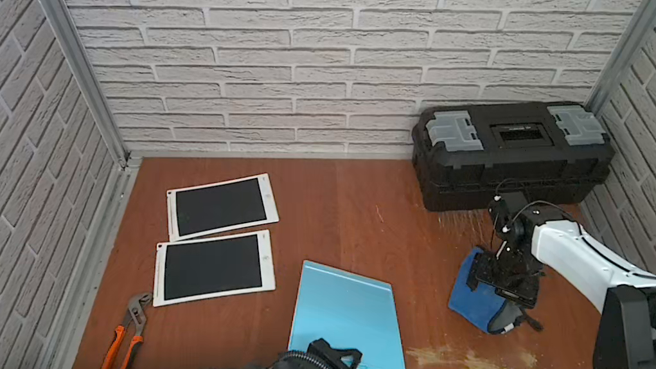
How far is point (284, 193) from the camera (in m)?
1.148
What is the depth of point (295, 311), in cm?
79.0
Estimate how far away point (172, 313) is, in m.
0.952
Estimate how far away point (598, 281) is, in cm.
54.6
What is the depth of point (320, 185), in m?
1.180
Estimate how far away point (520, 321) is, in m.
0.931
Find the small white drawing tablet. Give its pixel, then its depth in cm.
(226, 206), 112.6 cm
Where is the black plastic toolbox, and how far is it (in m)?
(469, 155), 0.999 m
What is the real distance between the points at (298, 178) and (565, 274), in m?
0.710
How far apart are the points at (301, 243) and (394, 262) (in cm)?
21.3
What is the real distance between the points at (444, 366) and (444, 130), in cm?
50.3
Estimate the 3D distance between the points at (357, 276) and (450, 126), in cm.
40.0
